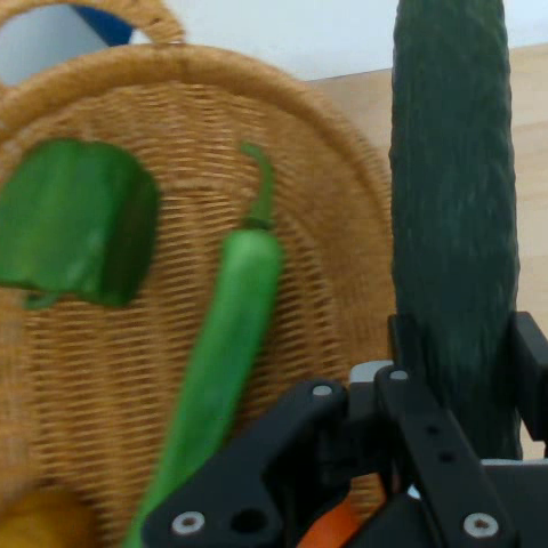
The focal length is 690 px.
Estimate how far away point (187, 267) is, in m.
0.361
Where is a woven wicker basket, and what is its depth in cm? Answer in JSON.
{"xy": [82, 377], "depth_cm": 36.0}
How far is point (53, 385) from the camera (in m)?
0.359
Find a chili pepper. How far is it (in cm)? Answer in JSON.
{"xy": [234, 325], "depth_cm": 32.3}
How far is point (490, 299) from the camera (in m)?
0.182
